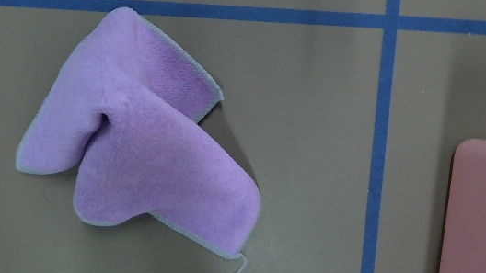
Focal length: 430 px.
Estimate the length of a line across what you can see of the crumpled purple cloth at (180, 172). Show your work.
Real span ≈ 17.8 cm
Edge pixels: (58, 75), (252, 229)
Apparent span = √((252 − 58)² + (229 − 75)²) = 248 px
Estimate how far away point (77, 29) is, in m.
0.313
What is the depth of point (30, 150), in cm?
30.9
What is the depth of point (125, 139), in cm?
23.3
